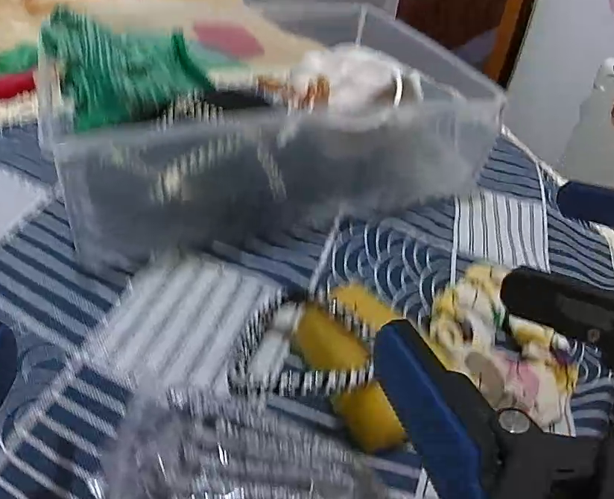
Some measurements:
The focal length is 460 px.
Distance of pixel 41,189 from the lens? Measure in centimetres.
22.1 cm
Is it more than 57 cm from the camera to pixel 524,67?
Yes
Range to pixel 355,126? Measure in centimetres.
20.5 cm
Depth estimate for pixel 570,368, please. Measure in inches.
7.7 in
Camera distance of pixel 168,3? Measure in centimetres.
63.7 cm
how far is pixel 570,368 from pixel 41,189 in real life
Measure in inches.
11.6 in
